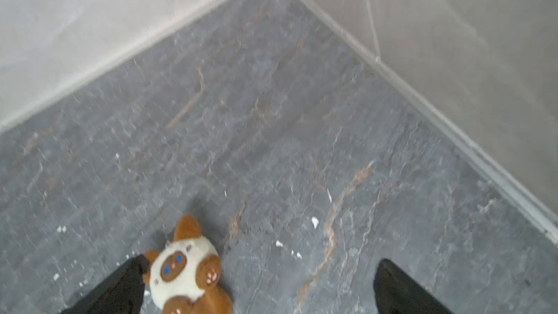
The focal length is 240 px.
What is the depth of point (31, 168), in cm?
36.0
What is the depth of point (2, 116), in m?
0.40
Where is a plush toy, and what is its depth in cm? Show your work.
Location: (181, 276)
Opposite edges: (152, 298), (220, 266)
Apparent size = √((220 - 152)² + (298 - 266)²) = 75 px
Real size ≈ 7.4 cm
Depth = focal length · real size / apparent size = 240 · 7.4 / 75 = 23.7 cm
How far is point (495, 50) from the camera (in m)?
0.26
